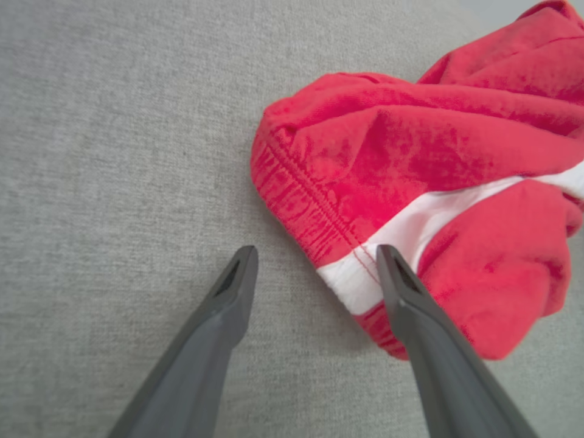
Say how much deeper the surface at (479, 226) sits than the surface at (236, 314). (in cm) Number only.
3.3
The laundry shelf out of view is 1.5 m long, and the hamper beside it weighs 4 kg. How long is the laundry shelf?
The laundry shelf is 1.5 m long.
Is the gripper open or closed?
It is open.
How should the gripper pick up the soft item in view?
Pinch a raised fold of the fabric gently and lift it slowly so it doesn't slip out.
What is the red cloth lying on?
The red cloth with a white stripe is lying on a grey fabric-like surface.
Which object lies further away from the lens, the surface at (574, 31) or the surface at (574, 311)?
surface at (574, 311)
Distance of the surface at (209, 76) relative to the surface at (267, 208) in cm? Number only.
6.6
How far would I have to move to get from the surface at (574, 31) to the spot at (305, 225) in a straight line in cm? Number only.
18.0
